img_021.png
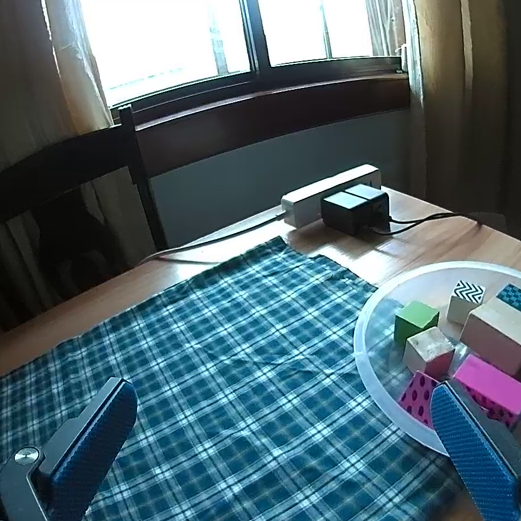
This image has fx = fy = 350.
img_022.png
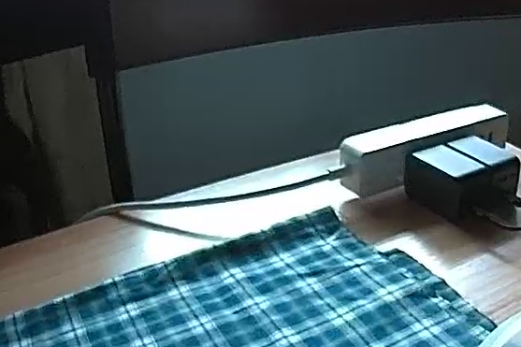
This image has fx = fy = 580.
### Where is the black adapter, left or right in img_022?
Right

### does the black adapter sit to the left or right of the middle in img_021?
Right

